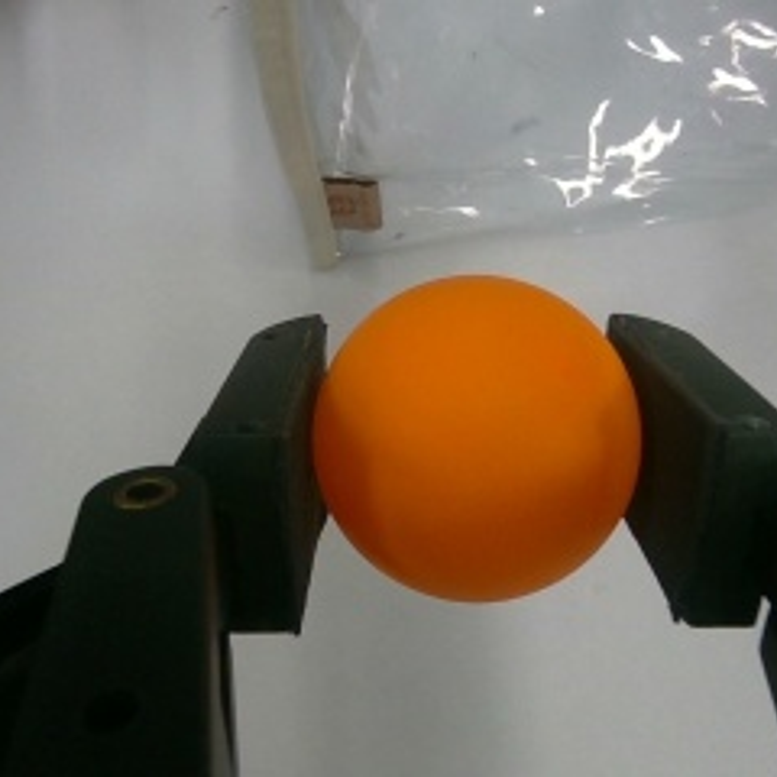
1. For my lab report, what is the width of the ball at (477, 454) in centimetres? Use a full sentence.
To grasp the ball at (477, 454), the gripper must open about 4.2 centimeters.
